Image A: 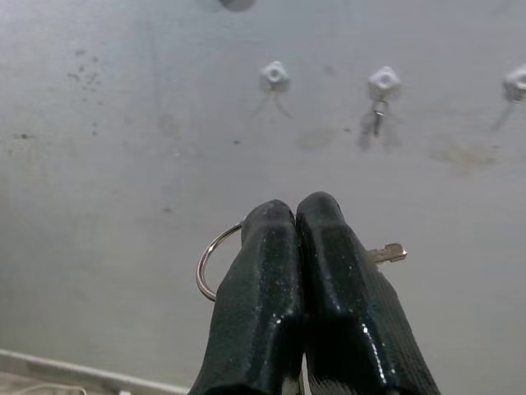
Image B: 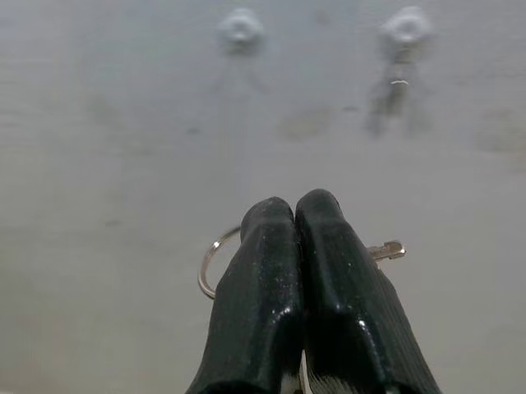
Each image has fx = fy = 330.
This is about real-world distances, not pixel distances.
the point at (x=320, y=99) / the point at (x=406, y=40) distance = 5 inches
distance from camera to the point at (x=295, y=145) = 20 inches
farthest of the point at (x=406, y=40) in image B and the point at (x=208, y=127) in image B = The point at (x=208, y=127) in image B
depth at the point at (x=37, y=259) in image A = 37 inches
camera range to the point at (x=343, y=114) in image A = 26 inches
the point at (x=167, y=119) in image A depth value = 30 inches
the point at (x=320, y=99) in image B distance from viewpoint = 19 inches
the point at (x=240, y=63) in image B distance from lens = 20 inches
